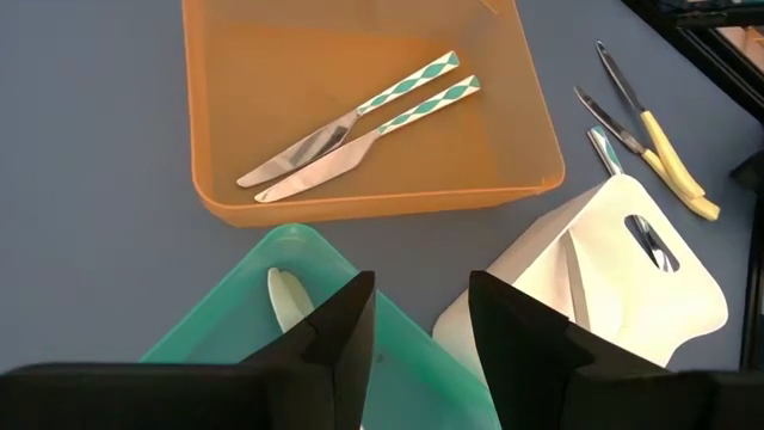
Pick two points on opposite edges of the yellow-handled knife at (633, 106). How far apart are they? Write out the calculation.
Actual span: about 19.7 cm
Edges: (598, 53), (695, 198)
Span in pixels = sqrt((695 - 598)^2 + (198 - 53)^2) = 174 px
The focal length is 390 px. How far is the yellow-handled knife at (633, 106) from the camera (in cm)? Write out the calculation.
Distance from the camera = focal length * actual span / span in pixels = 390 * 19.7 / 174 = 44.2 cm
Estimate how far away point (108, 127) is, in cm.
25.2
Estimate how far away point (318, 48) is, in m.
0.323
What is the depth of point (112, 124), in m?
0.253
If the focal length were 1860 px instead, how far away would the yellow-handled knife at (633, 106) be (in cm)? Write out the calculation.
Distance from the camera = focal length * actual span / span in pixels = 1860 * 19.7 / 174 = 210.6 cm
